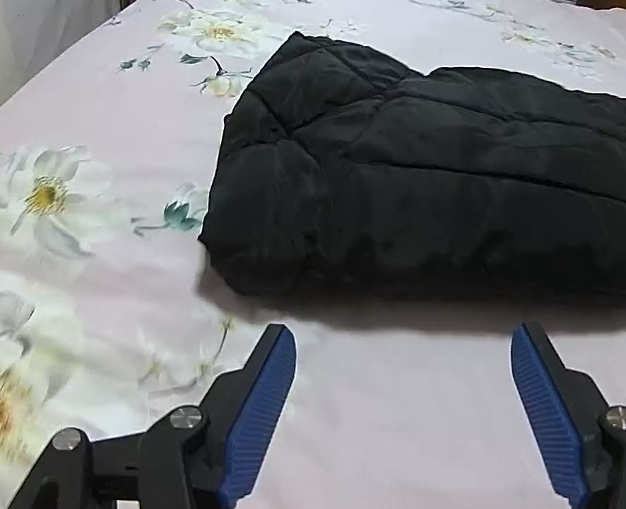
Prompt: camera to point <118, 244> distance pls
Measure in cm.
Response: About 33.5 centimeters.

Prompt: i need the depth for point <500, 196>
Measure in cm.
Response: About 27.7 centimeters.

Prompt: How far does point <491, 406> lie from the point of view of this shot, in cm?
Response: About 26.8 centimeters.

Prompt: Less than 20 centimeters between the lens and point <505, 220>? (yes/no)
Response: No.

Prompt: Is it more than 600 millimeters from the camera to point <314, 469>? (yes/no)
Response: No.

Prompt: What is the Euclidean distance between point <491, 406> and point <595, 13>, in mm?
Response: About 1326 millimeters.

